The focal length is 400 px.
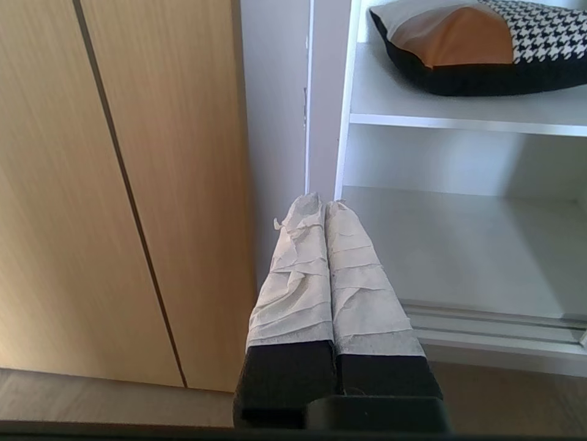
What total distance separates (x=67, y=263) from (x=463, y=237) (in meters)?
1.02

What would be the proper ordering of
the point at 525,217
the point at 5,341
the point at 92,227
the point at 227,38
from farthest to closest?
the point at 525,217, the point at 5,341, the point at 92,227, the point at 227,38

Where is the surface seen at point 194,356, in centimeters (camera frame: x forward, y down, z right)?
(77.1, 26.6, -19.6)

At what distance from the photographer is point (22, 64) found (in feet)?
1.37

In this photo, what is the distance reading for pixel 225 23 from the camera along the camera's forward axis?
0.38 meters

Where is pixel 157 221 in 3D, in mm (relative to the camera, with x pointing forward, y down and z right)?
(547, 1, -189)

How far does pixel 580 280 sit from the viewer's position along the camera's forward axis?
3.436ft

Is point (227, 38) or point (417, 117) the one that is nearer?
point (227, 38)

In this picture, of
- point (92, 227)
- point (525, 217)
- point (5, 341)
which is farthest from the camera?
point (525, 217)

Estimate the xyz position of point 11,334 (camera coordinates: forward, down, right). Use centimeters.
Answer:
(76.9, 22.8, -56.4)

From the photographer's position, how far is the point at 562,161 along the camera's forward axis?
1.24m

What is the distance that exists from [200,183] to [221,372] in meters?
0.48

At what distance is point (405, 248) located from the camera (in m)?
1.13

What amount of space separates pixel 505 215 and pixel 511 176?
0.443 ft

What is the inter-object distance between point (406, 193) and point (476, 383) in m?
0.64

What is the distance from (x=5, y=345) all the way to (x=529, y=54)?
1.15 metres

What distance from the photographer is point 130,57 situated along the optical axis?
41.0 cm

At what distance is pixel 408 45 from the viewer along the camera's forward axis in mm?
774

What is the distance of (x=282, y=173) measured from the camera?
657 millimetres

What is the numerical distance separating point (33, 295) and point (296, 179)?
50.1cm

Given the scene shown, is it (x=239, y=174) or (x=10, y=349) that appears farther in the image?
(x=10, y=349)

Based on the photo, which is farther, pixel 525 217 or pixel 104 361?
pixel 525 217

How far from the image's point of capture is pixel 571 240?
45.92 inches
